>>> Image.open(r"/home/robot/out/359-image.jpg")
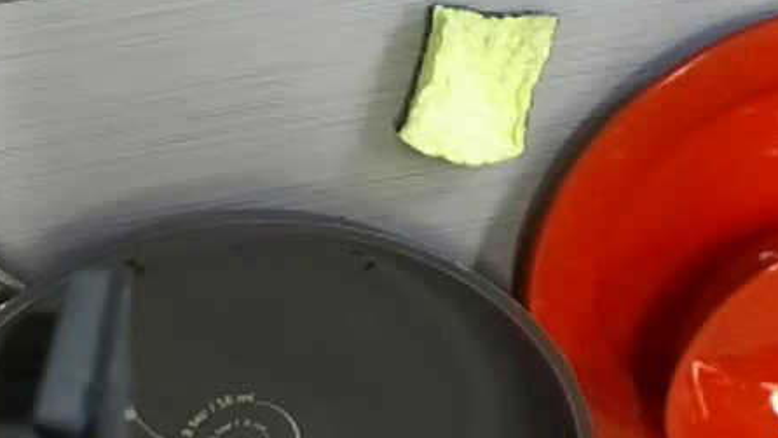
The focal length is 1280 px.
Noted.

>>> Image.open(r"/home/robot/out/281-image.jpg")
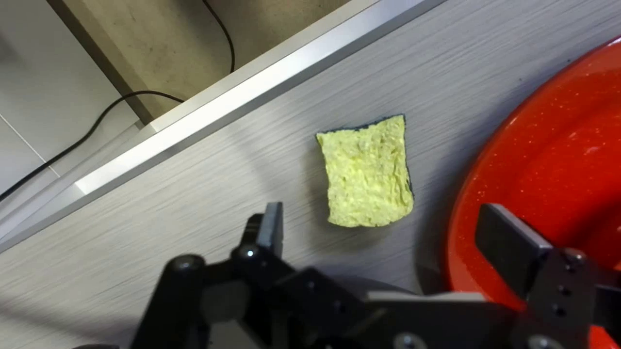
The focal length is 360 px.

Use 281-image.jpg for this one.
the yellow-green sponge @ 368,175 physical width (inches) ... 1.9
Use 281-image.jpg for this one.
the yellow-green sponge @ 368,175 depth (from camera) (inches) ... 8.5
